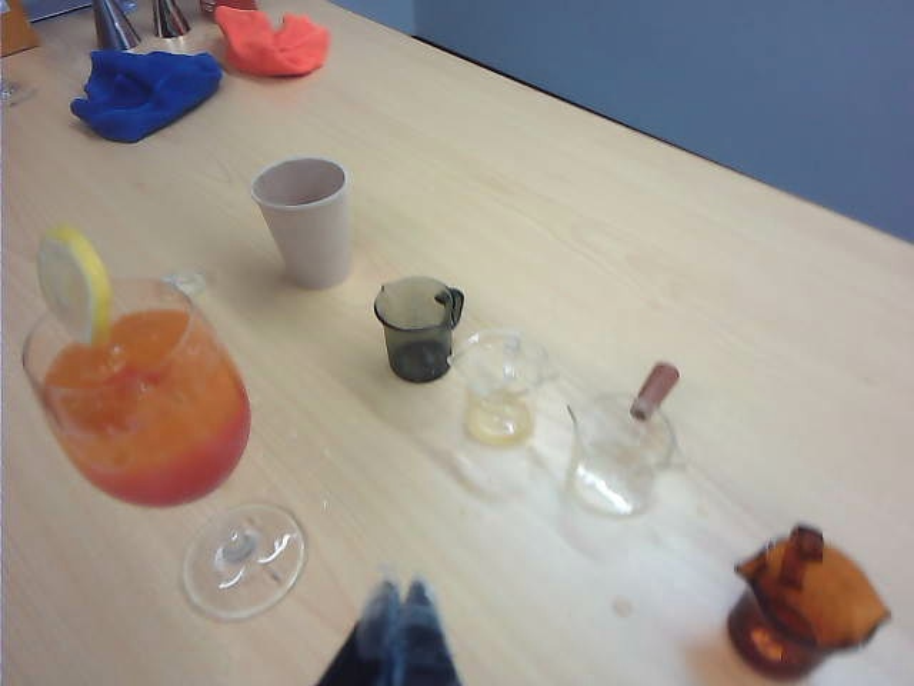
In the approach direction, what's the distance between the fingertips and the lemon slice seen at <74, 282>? 6.5 in
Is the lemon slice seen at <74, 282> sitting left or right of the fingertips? Left
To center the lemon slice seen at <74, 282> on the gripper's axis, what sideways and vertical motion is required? 5.8 in to the left; 1.3 in down
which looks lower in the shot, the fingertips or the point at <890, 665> The point at <890, 665>
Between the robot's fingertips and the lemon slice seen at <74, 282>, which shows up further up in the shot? The lemon slice seen at <74, 282>
